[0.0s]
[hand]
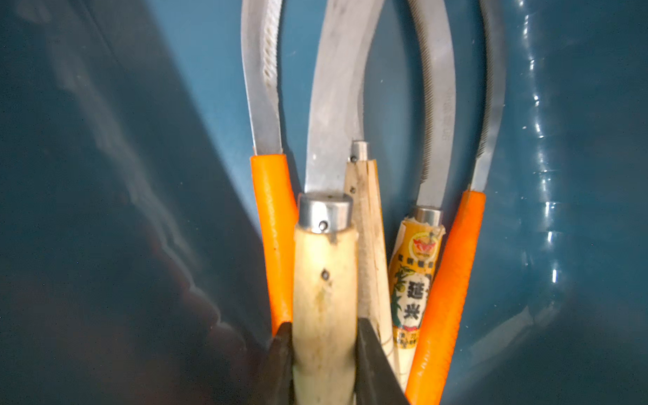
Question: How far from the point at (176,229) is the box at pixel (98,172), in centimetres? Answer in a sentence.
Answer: Measured point to point, the box at pixel (98,172) and the point at (176,229) are 3.2 centimetres apart.

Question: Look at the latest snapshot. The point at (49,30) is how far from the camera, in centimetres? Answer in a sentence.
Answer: The range from the camera to the point at (49,30) is 8.0 centimetres.

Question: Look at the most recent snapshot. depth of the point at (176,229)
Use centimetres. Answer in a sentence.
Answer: The camera is separated from the point at (176,229) by 10.2 centimetres.

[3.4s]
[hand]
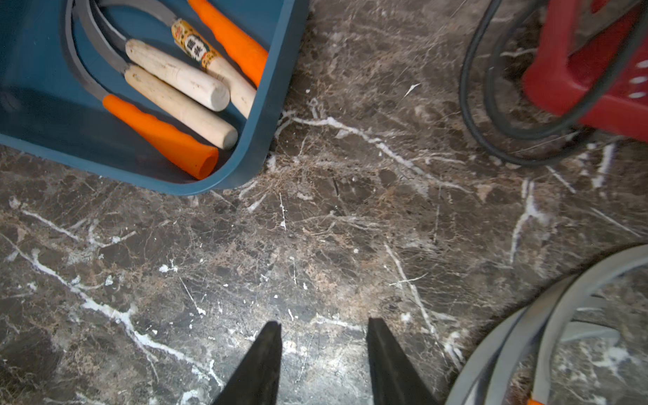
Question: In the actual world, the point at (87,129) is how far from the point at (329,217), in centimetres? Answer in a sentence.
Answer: distance from the point at (87,129) to the point at (329,217) is roughly 27.4 centimetres

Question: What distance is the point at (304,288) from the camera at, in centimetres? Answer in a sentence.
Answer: The camera's distance to the point at (304,288) comes out to 22.1 centimetres.

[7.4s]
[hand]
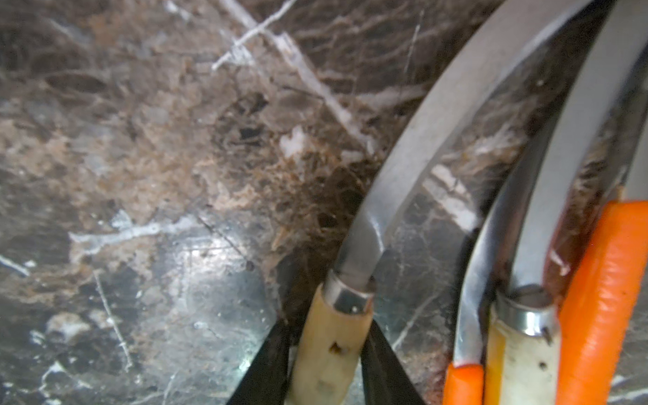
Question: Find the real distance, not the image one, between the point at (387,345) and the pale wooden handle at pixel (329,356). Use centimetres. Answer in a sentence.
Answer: As the crow flies, the point at (387,345) to the pale wooden handle at pixel (329,356) is 1.9 centimetres.

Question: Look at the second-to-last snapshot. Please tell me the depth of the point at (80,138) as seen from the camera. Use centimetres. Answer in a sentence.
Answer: The point at (80,138) is at a depth of 24.4 centimetres.

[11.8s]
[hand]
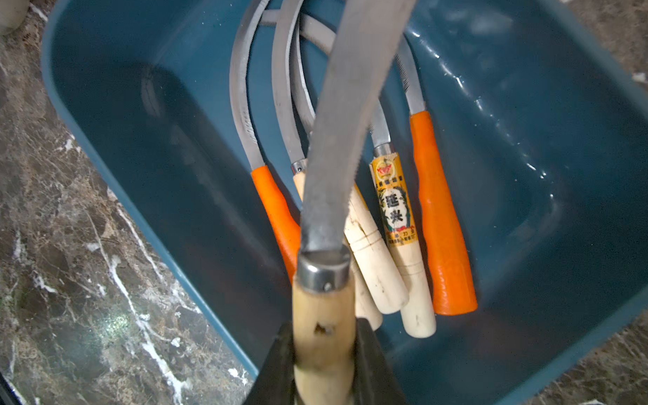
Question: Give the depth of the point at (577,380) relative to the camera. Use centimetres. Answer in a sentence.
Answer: Judging by eye, the point at (577,380) is 18.6 centimetres from the camera.

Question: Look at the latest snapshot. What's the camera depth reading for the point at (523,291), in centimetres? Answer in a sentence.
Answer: The point at (523,291) lies at roughly 16.0 centimetres from the camera.

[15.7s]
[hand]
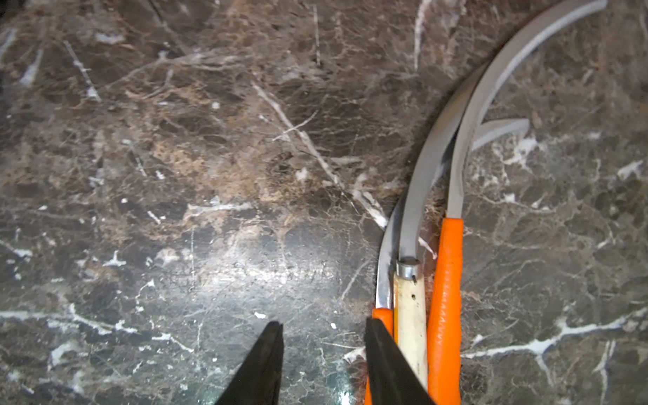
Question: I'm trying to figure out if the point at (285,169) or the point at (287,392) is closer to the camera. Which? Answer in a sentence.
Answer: Out of the point at (285,169) and the point at (287,392), closest to the camera is the point at (285,169).

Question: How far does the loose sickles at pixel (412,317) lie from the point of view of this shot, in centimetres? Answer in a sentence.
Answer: Seen from the camera, the loose sickles at pixel (412,317) lie at a depth of 16.6 centimetres.

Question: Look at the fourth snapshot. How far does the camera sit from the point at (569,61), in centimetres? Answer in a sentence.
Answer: The z-distance from the camera to the point at (569,61) is 12.3 centimetres.

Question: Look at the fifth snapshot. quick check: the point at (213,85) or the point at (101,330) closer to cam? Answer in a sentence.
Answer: Looking at the point at (213,85) and the point at (101,330), what sits nearer the lens is the point at (213,85).

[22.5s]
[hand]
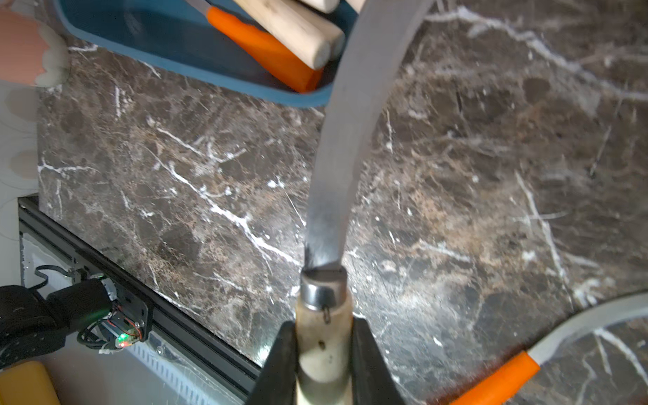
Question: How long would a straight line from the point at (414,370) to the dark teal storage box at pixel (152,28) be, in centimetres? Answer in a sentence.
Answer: The direct distance between the point at (414,370) and the dark teal storage box at pixel (152,28) works out to 46.0 centimetres.

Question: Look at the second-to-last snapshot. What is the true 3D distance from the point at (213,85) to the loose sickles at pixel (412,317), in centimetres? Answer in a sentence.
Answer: Going straight from the point at (213,85) to the loose sickles at pixel (412,317) covers 19.6 centimetres.

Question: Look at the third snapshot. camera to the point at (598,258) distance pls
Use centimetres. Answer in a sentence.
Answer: Judging by eye, the point at (598,258) is 8.3 centimetres from the camera.

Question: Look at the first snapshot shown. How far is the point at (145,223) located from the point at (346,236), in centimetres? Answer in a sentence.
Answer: distance from the point at (145,223) to the point at (346,236) is roughly 8.1 centimetres

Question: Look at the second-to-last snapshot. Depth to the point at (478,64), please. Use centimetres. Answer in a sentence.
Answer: The camera is separated from the point at (478,64) by 15.7 centimetres.

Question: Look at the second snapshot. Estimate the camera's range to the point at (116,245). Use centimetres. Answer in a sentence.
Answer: Judging by eye, the point at (116,245) is 24.8 centimetres from the camera.

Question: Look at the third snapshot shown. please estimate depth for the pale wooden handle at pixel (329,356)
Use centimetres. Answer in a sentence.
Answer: The pale wooden handle at pixel (329,356) is at a depth of 7.6 centimetres.

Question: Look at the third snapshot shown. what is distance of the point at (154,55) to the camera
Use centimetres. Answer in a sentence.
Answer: The point at (154,55) appears at a camera distance of 6.2 centimetres.

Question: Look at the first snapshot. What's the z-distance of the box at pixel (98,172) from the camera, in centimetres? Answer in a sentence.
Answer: Judging by eye, the box at pixel (98,172) is 8.4 centimetres from the camera.

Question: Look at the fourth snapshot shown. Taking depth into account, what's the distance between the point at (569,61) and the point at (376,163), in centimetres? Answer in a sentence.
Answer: The vector from the point at (569,61) to the point at (376,163) has a length of 11.4 centimetres.

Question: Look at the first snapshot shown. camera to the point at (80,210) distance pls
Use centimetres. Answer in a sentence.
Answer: Seen from the camera, the point at (80,210) lies at a depth of 7.6 centimetres.

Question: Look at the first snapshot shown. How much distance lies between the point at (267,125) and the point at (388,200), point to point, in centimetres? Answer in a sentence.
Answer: The point at (388,200) lies at a distance from the point at (267,125) of about 7.5 centimetres.

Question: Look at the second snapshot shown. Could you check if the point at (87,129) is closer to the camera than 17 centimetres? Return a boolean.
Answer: False

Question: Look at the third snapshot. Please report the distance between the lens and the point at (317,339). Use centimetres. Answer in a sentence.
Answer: Judging by eye, the point at (317,339) is 7.7 centimetres from the camera.

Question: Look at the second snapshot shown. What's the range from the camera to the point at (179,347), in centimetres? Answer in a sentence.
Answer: Seen from the camera, the point at (179,347) lies at a depth of 23.2 centimetres.

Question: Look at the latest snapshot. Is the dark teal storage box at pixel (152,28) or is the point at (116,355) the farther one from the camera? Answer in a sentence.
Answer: Between the point at (116,355) and the dark teal storage box at pixel (152,28), the one that lies farther from the camera is the point at (116,355).

